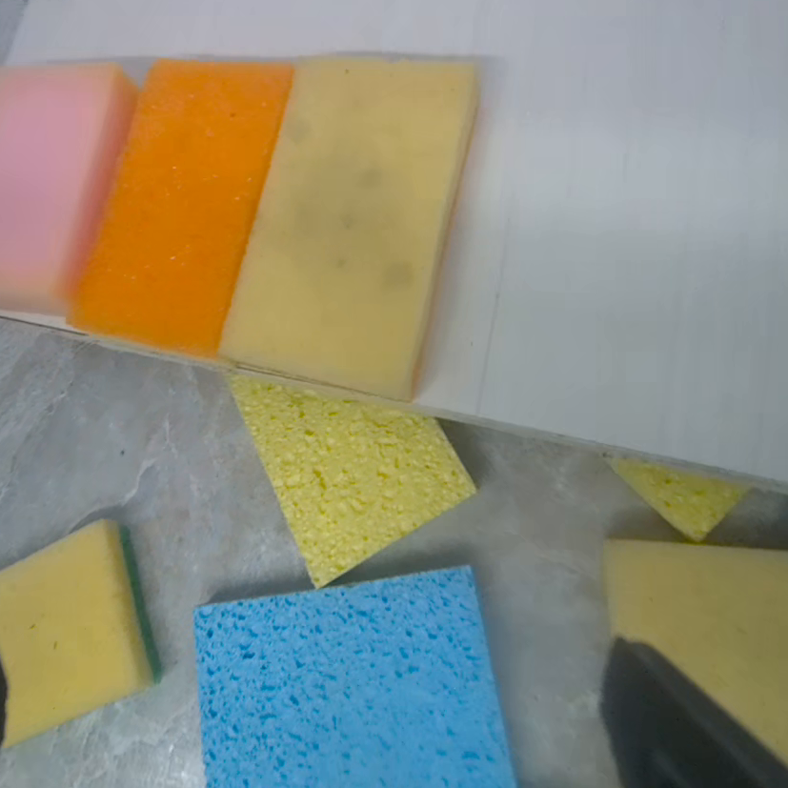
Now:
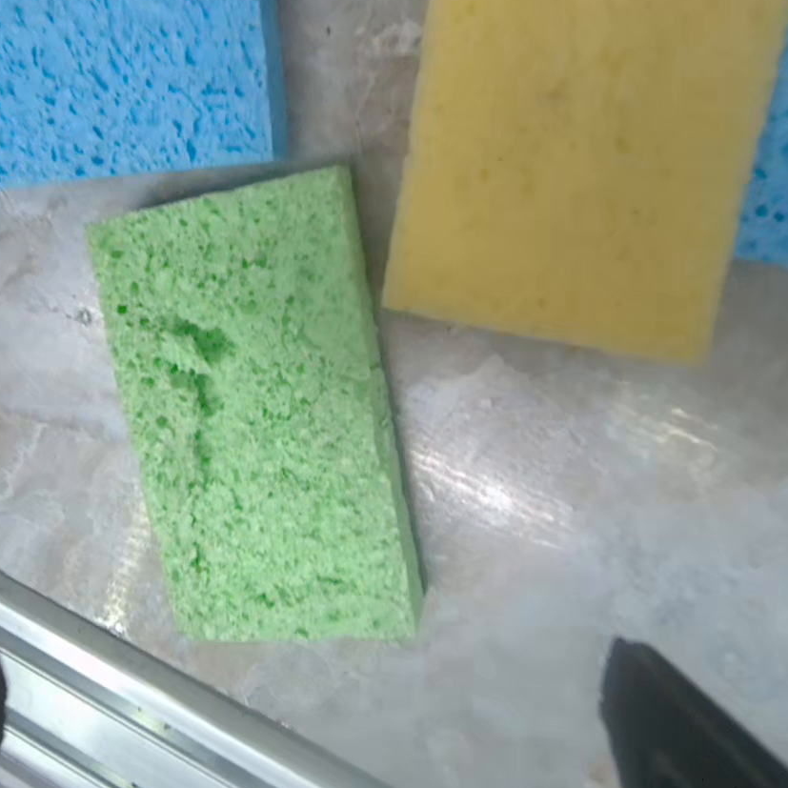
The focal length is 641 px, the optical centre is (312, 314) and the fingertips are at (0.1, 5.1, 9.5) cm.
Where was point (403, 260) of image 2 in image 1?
out of view
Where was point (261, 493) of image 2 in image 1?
out of view
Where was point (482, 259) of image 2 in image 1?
out of view
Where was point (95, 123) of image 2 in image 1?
[381, 775]
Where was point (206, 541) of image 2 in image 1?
out of view
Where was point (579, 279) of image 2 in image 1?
out of view
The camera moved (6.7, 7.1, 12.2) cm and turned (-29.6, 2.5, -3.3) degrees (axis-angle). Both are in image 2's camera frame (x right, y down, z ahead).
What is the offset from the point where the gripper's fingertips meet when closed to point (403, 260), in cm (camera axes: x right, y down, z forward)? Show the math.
In image 1: out of view, so can't triangulate
Depth ~ 15.7 cm
Right of the camera = (x - centre x) * depth / focal length = (403 - 312) * 15.7 / 641 = 2.2 cm
Down from the camera = (y - centre y) * depth / focal length = (260 - 314) * 15.7 / 641 = -1.3 cm
From the fingertips = (right, down, depth) - fingertips = (2.2, -1.3, 15.7) - (0.1, 5.1, 9.5) = (2.1, -6.4, 6.2) cm
Would closing now pinch that exact spot? no
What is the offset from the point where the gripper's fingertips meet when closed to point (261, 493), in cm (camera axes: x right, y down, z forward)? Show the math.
In image 1: out of view, so can't triangulate
Depth ~ 17.9 cm
Right of the camera ~ -1.4 cm
Down from the camera ~ 4.7 cm
From the fingertips = (right, down, depth) - fingertips = (-1.4, 4.7, 17.9) - (0.1, 5.1, 9.5) = (-1.5, -0.4, 8.4) cm
Would closing now pinch that exact spot? no
